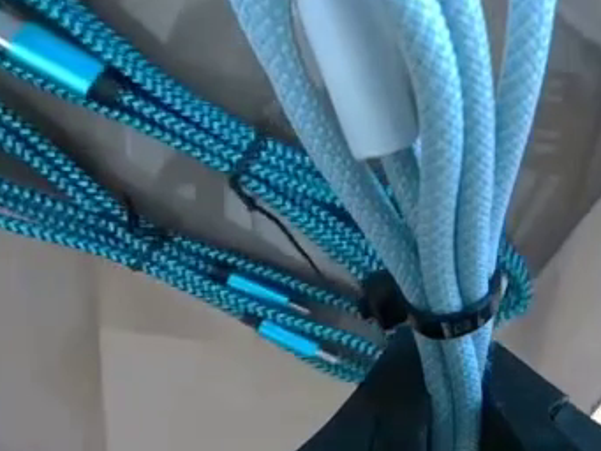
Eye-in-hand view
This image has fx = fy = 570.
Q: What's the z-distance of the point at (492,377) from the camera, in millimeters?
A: 79 millimeters
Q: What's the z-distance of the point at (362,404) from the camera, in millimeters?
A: 72 millimeters
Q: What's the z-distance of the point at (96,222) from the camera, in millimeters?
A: 171 millimeters
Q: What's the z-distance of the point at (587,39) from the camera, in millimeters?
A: 142 millimeters
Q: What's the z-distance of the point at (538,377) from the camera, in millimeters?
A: 78 millimeters
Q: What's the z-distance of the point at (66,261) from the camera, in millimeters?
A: 184 millimeters
